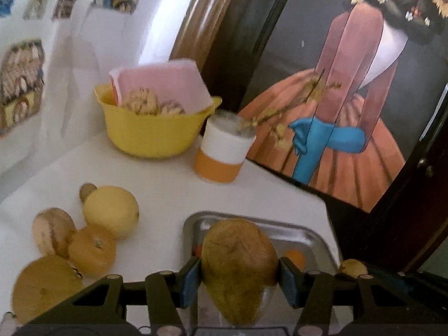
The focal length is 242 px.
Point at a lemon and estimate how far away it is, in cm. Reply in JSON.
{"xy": [111, 211], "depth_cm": 20.7}
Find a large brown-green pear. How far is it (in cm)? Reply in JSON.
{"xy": [239, 267], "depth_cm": 12.1}
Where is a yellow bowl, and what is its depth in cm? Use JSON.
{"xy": [150, 131], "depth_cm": 31.7}
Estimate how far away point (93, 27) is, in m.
0.227
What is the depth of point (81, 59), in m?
0.247
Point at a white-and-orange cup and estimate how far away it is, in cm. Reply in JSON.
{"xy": [221, 147], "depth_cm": 36.0}
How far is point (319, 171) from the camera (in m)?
0.751
